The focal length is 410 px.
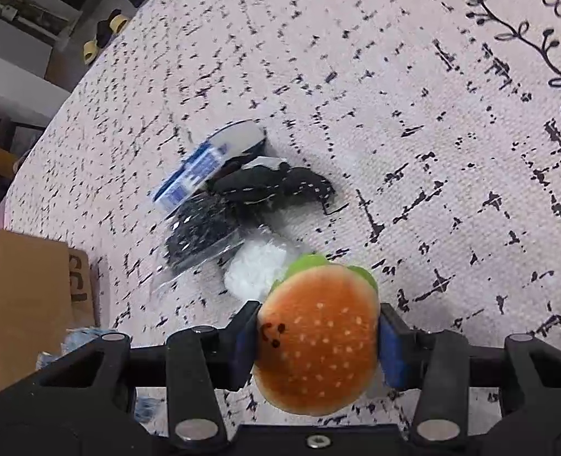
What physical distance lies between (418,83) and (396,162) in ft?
0.161

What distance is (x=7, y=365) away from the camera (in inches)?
9.43

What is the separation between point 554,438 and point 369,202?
17.3cm

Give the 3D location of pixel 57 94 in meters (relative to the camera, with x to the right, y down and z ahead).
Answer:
(-1.135, -0.650, 1.770)

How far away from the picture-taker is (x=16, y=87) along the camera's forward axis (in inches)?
61.13

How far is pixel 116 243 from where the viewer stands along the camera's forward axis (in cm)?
36.7

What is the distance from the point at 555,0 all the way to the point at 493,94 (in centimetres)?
6.8

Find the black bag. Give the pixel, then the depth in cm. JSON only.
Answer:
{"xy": [219, 229], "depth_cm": 21.9}

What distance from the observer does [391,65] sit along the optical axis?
0.224m

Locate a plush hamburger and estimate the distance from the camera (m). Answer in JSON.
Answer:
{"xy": [318, 340], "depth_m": 0.116}

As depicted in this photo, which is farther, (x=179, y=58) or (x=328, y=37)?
(x=179, y=58)

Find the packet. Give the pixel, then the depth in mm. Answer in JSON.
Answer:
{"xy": [202, 169], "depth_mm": 236}

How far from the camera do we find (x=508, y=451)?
0.046m

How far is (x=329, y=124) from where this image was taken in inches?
9.50

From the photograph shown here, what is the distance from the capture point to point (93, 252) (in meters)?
0.393

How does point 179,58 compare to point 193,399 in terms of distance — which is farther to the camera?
point 179,58

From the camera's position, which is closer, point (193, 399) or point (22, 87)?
point (193, 399)

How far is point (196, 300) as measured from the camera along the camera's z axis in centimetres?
27.2

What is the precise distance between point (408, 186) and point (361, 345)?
0.344 feet

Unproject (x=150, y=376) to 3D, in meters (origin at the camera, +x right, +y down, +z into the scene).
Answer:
(-0.031, 0.035, 0.091)

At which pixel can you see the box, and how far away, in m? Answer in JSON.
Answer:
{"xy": [26, 290], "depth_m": 0.288}
